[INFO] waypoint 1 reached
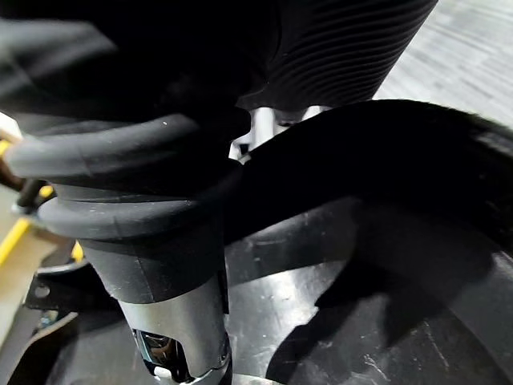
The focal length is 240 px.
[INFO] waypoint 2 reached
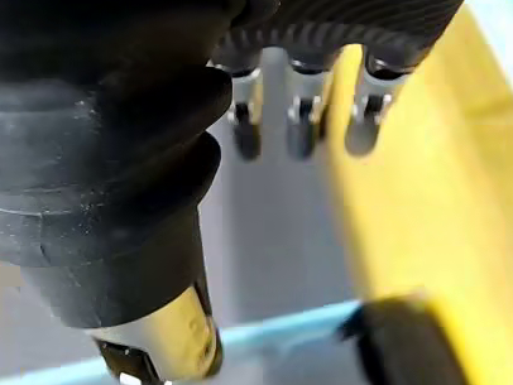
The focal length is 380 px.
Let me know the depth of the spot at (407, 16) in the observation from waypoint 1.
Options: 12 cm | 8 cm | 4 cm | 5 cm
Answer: 12 cm
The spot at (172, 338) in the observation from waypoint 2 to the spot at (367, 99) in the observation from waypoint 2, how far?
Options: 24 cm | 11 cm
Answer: 11 cm
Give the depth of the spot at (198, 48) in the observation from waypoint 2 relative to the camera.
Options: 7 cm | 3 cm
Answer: 7 cm
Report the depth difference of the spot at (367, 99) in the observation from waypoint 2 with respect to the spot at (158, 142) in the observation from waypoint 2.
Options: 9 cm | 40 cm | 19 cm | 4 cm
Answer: 9 cm
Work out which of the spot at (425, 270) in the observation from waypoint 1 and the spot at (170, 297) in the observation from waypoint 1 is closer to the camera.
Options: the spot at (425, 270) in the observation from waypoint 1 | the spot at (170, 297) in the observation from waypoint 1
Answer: the spot at (170, 297) in the observation from waypoint 1
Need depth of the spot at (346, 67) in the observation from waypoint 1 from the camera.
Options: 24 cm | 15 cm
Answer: 15 cm
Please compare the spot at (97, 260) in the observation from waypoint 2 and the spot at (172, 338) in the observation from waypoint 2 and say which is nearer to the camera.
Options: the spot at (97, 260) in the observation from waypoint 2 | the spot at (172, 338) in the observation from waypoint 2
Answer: the spot at (97, 260) in the observation from waypoint 2
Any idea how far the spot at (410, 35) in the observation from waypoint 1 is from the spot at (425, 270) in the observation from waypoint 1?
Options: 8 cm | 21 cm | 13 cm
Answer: 13 cm
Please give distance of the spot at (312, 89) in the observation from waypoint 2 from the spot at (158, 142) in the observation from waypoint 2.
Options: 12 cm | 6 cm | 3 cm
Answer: 12 cm
